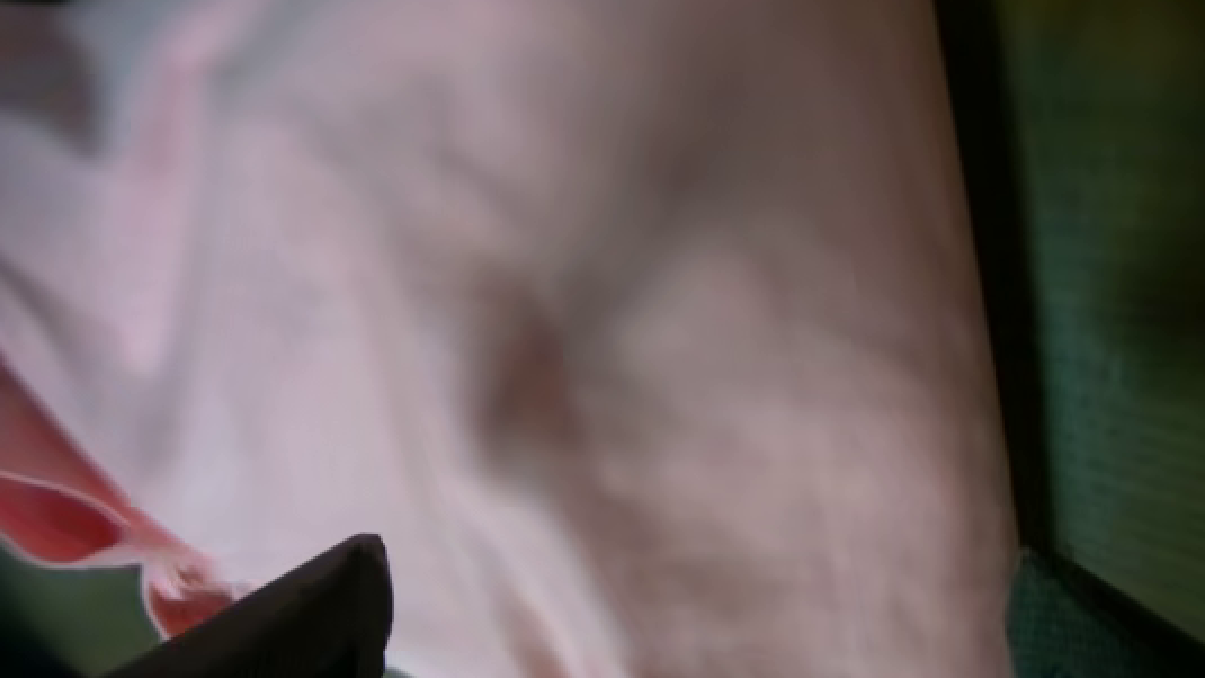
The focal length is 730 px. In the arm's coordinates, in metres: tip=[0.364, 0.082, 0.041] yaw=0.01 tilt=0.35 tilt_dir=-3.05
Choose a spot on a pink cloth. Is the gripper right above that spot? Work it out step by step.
Pink cloth: at (620, 336)
Spot straight below the gripper: (777, 439)
Gap right in the image ≈ -0.029 m
Gap up in the image ≈ 0.014 m
Image right, in the arm's axes = (cos(yaw), sin(yaw)) = (cos(0.01), sin(0.01)) = (1.000, 0.010)
Image up, in the arm's axes = (-sin(yaw), cos(yaw)) = (-0.010, 1.000)
Move = gap right · image right + gap up · image up = -0.029 · (1.000, 0.010) + 0.014 · (-0.010, 1.000) = (-0.029, 0.014) m
Target = tip + move = (0.364, 0.082) + (-0.029, 0.014) = (0.335, 0.096) m
Distance to move = √((-0.029)² + 0.014²) = 0.032 m
Lined up (within 0.02 m)? 0.032 ≥ 0.02, so no
